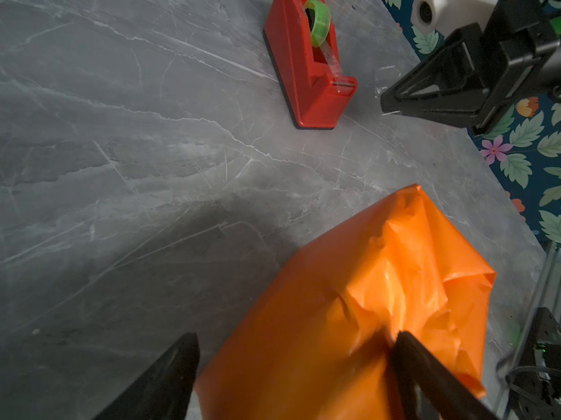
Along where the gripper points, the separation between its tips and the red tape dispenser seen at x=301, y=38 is twenty-four centimetres.
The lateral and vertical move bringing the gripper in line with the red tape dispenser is zero centimetres right and thirteen centimetres up.
